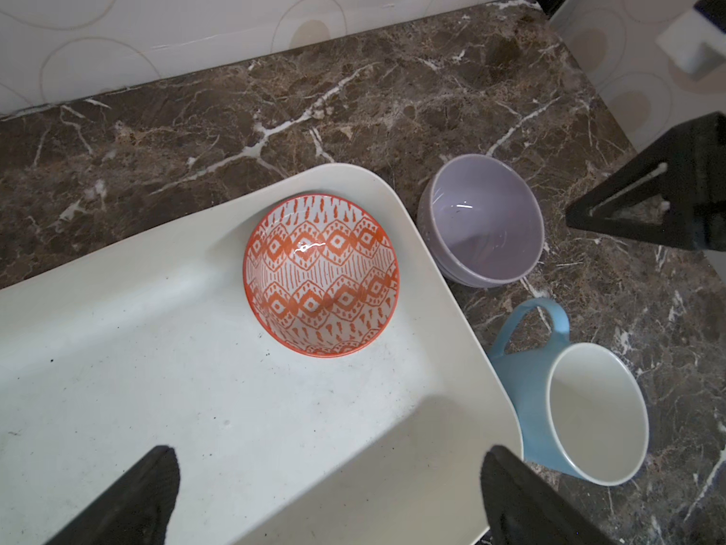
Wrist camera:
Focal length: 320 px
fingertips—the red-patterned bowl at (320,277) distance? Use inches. 7.5 inches
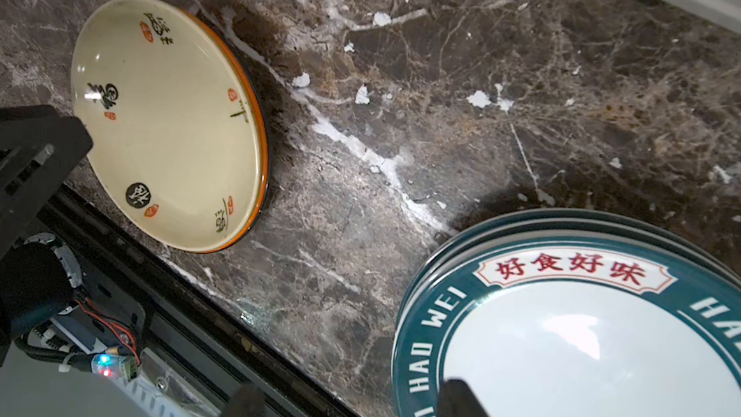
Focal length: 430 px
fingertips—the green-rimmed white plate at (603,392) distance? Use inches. 7.0 inches
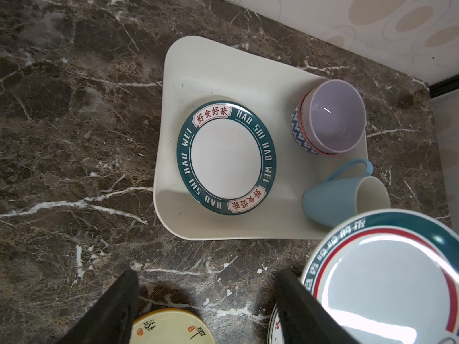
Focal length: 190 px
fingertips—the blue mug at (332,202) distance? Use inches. 11.5 inches
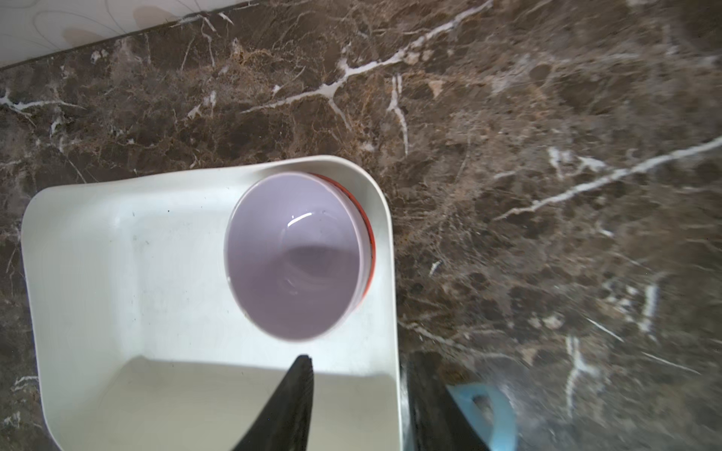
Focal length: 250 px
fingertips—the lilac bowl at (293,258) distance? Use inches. 5.8 inches
